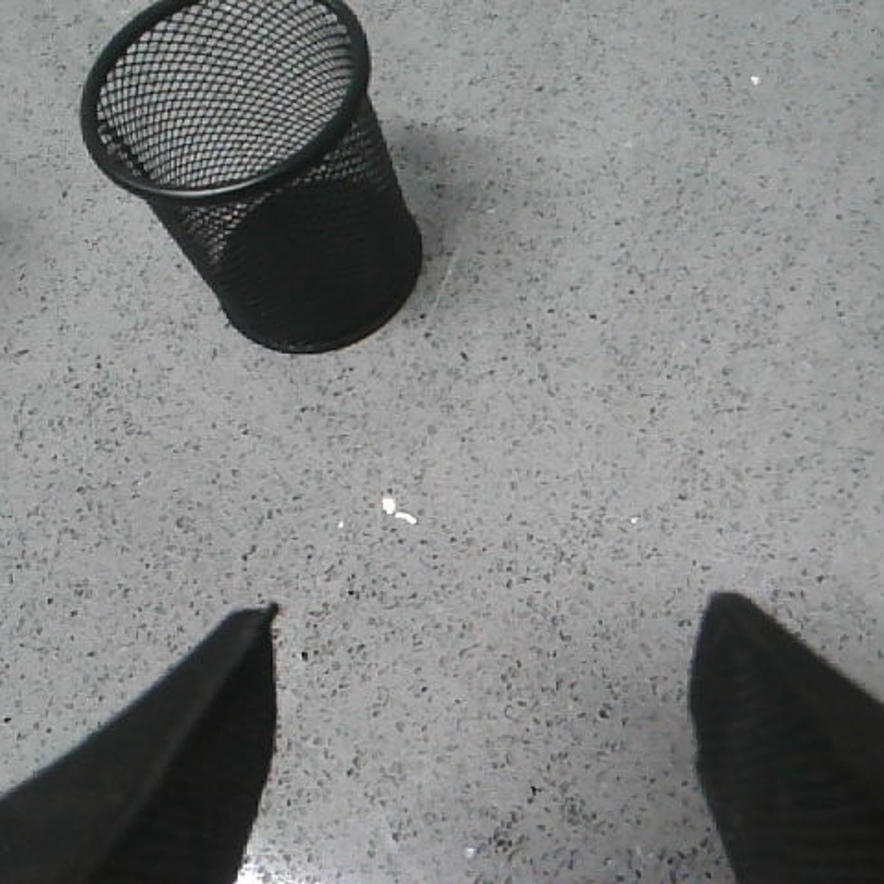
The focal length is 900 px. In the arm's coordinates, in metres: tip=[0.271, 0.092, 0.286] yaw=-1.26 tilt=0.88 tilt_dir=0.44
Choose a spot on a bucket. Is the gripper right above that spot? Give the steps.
Bucket: pixel (253, 185)
Where the gripper would land: (586, 812)
Error right in the image: about -0.072 m
Error up in the image: about 0.154 m
Image right, in the arm's axes = (cos(yaw), sin(yaw)) = (cos(-1.26), sin(-1.26)) = (0.306, -0.952)
Image up, in the arm's axes = (-sin(yaw), cos(yaw)) = (0.952, 0.306)
Move = error right * image right + error up * image up = -0.072 * (0.306, -0.952) + 0.154 * (0.952, 0.306) = (0.125, 0.116) m
New position = tip + move = (0.271, 0.092) + (0.125, 0.116) = (0.396, 0.208) m
Length of the move = sqrt(0.125^2 + 0.116^2) = 0.171 m
Lined up (within 0.02 m)? 0.171 >= 0.02, so no
